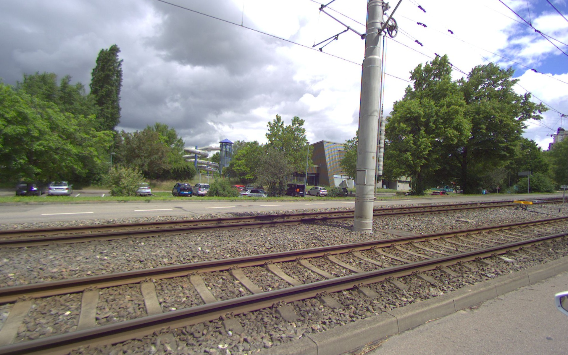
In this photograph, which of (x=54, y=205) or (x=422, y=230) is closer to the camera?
(x=422, y=230)

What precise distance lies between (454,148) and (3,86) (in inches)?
1606

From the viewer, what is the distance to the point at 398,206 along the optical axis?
46.5ft

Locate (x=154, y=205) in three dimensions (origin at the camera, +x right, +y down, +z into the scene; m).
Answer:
(-5.96, 1.13, 13.18)

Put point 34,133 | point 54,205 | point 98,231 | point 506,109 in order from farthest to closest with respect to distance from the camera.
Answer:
point 506,109, point 34,133, point 54,205, point 98,231

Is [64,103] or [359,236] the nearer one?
[359,236]

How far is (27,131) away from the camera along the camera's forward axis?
16.1 meters

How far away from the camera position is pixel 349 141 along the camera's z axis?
51113 millimetres

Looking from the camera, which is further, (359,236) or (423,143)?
(423,143)

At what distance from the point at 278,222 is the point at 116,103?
49.2 metres

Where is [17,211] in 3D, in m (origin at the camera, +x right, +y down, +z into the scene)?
(-9.77, 1.11, 10.57)

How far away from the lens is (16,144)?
1677cm

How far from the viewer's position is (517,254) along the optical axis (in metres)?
6.02

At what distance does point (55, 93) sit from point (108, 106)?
12.9m

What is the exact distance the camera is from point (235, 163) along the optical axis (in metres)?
49.5

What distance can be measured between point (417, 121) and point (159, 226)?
2707 cm

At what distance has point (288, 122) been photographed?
42077 millimetres

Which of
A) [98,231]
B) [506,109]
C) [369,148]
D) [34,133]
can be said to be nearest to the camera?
[98,231]

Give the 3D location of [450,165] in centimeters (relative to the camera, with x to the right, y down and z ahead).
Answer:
(1882, -155, 3324)

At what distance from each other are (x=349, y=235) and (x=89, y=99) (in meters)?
40.1

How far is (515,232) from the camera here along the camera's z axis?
8.83 meters

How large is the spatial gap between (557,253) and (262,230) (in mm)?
6230

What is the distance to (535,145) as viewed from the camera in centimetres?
7011
